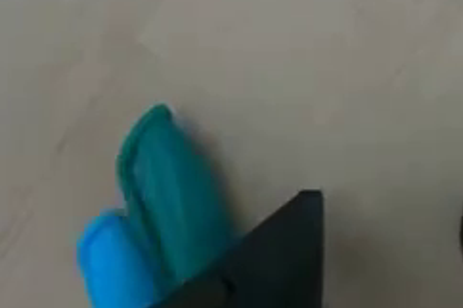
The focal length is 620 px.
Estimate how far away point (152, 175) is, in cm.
11.0
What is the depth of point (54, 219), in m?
0.119
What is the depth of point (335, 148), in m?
0.114
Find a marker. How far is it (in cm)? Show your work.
Location: (157, 207)
Edge pixels: (126, 214), (214, 177)
Size in pixels = sqrt((214 - 126)**2 + (214 - 177)**2) = 95 px
Real size ~ 1.7 cm
Depth = focal length * real size / size in pixels = 620 * 1.7 / 95 = 11.1 cm
